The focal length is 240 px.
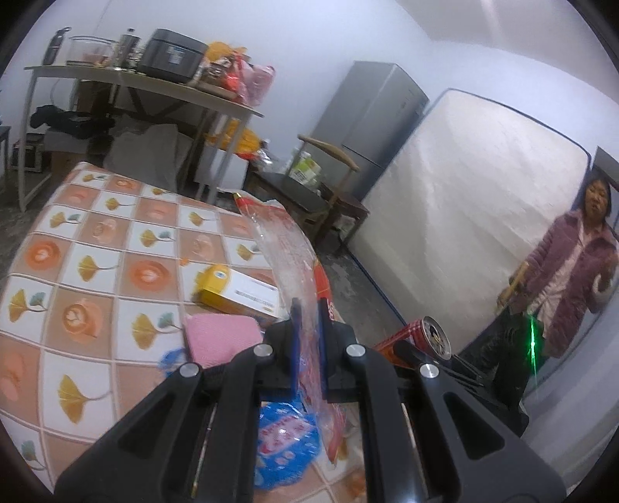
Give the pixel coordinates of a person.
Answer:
[573,279]

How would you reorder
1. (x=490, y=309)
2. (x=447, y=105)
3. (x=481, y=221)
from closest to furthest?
(x=490, y=309), (x=481, y=221), (x=447, y=105)

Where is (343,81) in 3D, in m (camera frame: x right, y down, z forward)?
(0.326, -1.626, 1.913)

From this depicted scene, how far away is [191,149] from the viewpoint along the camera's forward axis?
132.0 cm

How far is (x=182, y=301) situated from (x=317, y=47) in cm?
235.3

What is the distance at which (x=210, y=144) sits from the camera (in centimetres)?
156.2

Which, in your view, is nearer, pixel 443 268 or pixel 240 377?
pixel 240 377

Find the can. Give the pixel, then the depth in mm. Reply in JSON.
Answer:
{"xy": [422, 337], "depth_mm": 205}

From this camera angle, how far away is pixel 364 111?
1662 millimetres

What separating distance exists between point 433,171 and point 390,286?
36.73 inches

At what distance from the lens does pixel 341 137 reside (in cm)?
182.5

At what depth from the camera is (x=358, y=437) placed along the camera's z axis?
0.793ft

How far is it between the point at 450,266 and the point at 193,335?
150.7 cm

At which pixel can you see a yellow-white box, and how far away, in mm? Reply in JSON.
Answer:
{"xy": [240, 290], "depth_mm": 338}

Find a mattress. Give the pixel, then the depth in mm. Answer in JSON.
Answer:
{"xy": [464, 213], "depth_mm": 1335}

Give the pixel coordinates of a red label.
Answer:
[324, 288]

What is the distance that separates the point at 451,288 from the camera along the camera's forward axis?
51.05 inches

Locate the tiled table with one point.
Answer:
(97, 271)

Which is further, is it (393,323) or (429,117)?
(429,117)

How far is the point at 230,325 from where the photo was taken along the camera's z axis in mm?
282

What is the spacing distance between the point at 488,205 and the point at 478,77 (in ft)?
4.653

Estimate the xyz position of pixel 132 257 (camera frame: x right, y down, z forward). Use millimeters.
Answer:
(-283, 16, 300)

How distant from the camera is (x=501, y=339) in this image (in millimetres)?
892
